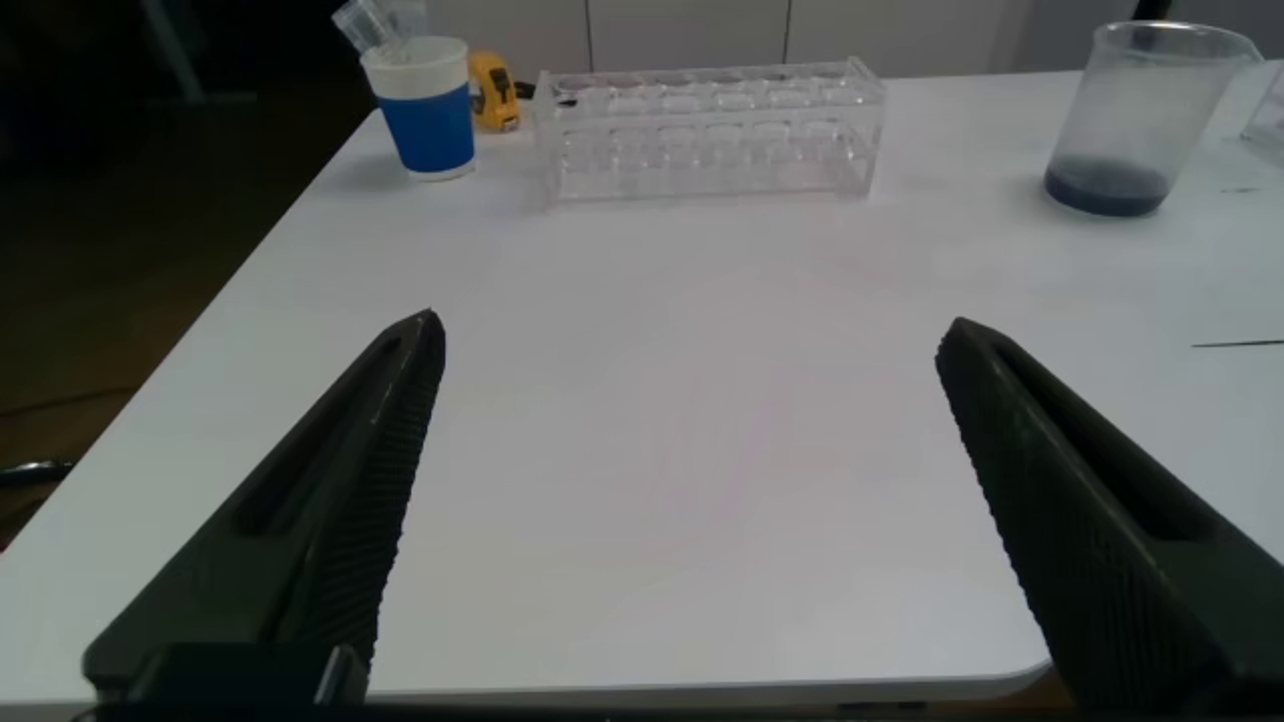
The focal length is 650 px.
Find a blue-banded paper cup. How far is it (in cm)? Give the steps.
Location: (416, 77)
Endpoints: (413, 39), (423, 179)
Apparent size = √((423 - 413)² + (179 - 39)²) = 140 px
True size ≈ 10.6 cm
Depth = focal length · true size / apparent size = 650 · 10.6 / 140 = 49.2 cm
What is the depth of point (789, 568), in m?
0.24
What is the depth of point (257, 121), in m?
2.71
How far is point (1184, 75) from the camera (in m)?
0.36
